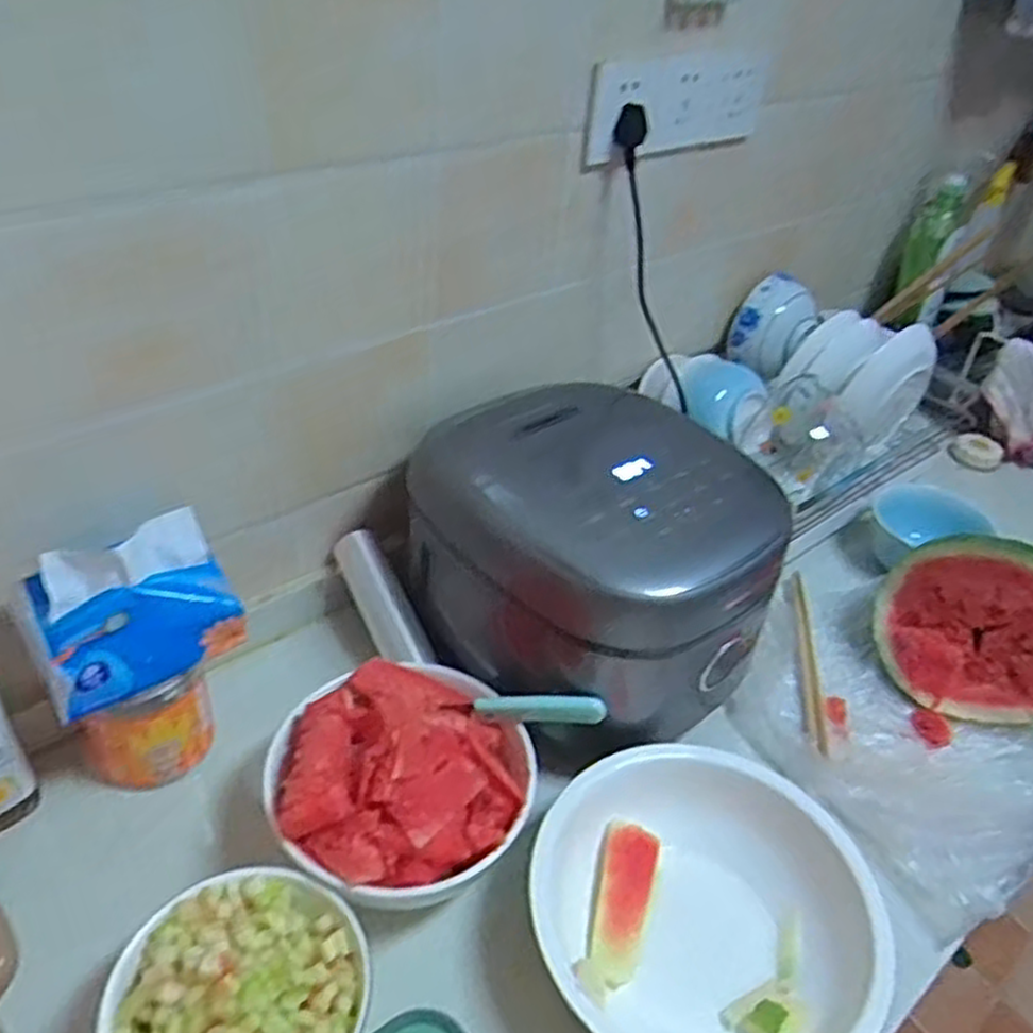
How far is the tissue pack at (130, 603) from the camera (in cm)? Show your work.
Endpoints: (29, 652), (222, 568)
True size ~ 15.3 cm
Size in pixels = sqrt((222 - 29)**2 + (652 - 568)**2) = 210 px
Focal length ~ 840 px
Depth = focal length * true size / size in pixels = 840 * 15.3 / 210 = 61.2 cm
